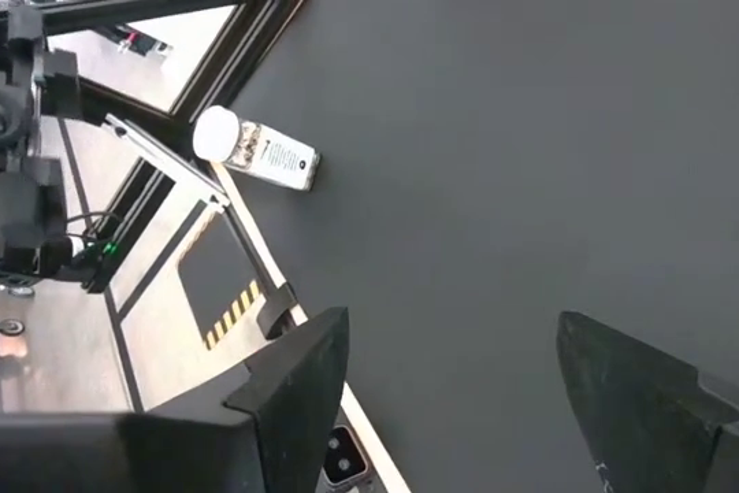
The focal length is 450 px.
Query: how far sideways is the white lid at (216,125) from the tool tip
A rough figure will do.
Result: Left: 17 cm.
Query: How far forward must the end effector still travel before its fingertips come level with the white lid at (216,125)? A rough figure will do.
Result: About 28 cm.
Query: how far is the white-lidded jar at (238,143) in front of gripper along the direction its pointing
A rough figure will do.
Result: About 28 cm.
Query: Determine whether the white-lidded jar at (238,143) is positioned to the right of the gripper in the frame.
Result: No.
